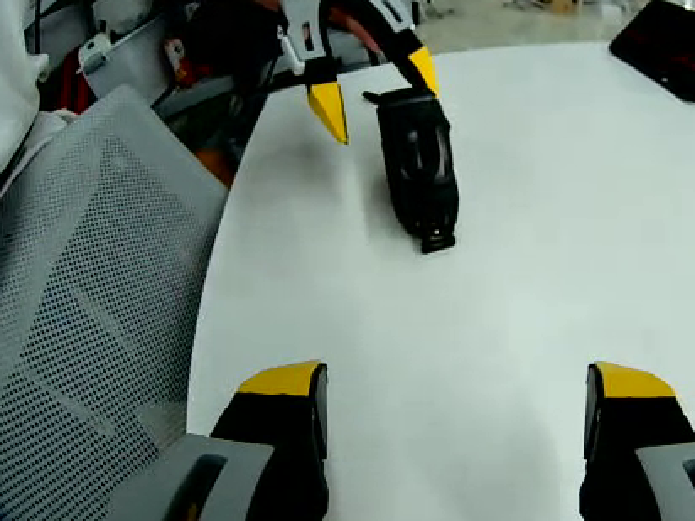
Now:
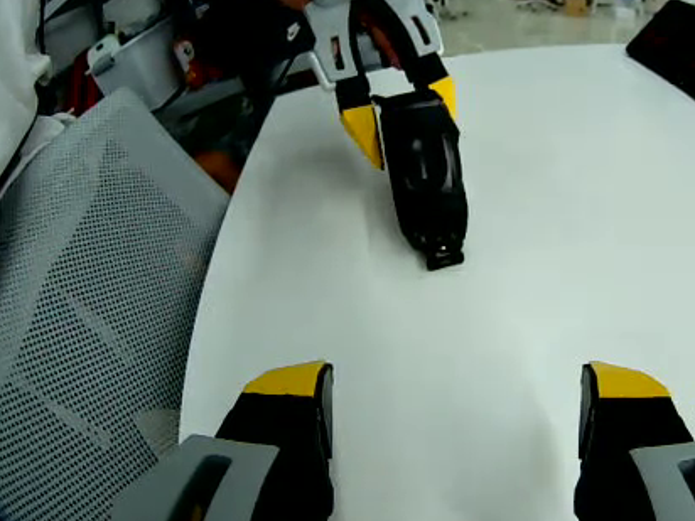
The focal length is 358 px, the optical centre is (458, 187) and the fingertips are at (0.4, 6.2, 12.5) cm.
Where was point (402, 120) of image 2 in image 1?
[398, 114]
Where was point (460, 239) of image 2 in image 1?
[452, 223]
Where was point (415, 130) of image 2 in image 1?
[411, 123]
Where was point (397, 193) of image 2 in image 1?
[392, 181]
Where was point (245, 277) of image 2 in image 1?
[245, 269]
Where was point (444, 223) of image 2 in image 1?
[438, 209]
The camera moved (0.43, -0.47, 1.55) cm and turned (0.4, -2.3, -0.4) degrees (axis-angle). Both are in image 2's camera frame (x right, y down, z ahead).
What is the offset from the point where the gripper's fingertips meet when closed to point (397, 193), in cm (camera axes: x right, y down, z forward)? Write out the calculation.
Same point in image 1: (392, 181)
Lens distortion: small
With the camera's turn undone = (392, 181) rotated by (-0.4, 2.3, 0.4) degrees = (407, 183)
Disparity in x = 407 - 397 = 10 px
Pixels from centre = 407 - 458 = -51 px
Depth = (focal length × move right - pixels from centre × move ahead) / disparity = (358 × 0.43 - (-51) × 1.55) / 10 = (153.94 - (-79.05)) / 10 = 232.99 / 10 = 23.3 cm
Right of the camera = (x - centre x) × depth / focal length = (397 - 458) × 23.3 / 358 = -4.0 cm
Down from the camera = (y - centre y) × depth / focal length = (193 - 187) × 23.3 / 358 = 0.4 cm
Offset = (right, down, depth) - fingertips = (-4.0, 0.4, 23.3) - (0.4, 6.2, 12.5) = (-4.4, -5.8, 10.8) cm
If I closed now, would that point be between the fingertips? no
